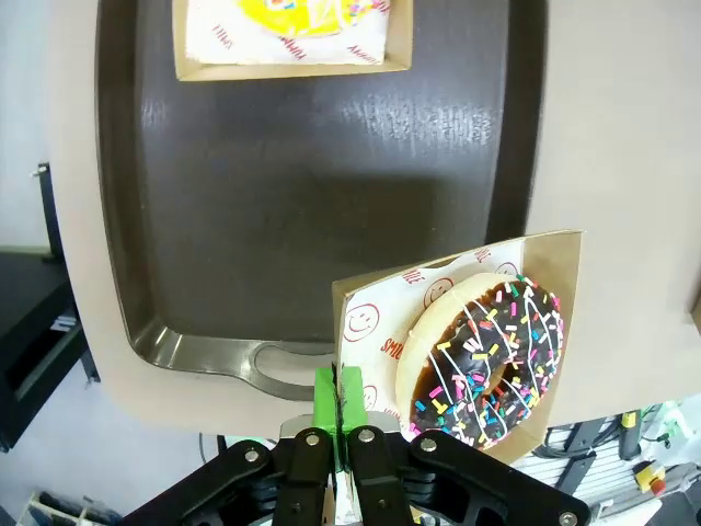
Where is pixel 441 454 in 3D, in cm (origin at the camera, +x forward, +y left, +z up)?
(9.1, -2.3, -4.7)

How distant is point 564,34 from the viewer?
0.219 metres

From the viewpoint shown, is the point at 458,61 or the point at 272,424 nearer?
the point at 458,61

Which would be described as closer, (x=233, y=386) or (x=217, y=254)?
(x=217, y=254)

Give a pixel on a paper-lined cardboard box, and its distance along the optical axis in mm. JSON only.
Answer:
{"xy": [378, 318], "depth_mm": 160}

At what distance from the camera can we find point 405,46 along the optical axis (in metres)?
0.196

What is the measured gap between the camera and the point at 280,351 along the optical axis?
309 millimetres

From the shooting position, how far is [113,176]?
0.756ft

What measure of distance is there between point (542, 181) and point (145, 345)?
330 millimetres

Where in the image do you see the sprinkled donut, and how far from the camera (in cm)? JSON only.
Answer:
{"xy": [487, 363], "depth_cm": 16.3}

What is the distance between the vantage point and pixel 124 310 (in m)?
0.263

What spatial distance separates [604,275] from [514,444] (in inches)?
7.18

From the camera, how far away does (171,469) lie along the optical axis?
164.7cm

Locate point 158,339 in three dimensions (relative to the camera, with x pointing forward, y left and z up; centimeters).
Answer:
(29.2, 15.4, -5.7)

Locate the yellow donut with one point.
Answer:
[308,14]

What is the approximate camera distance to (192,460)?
161.3 centimetres

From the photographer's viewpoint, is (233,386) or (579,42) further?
(233,386)

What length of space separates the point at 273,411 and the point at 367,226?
19.2 centimetres

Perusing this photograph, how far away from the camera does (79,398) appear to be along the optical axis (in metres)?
1.436

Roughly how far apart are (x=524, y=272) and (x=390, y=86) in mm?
140
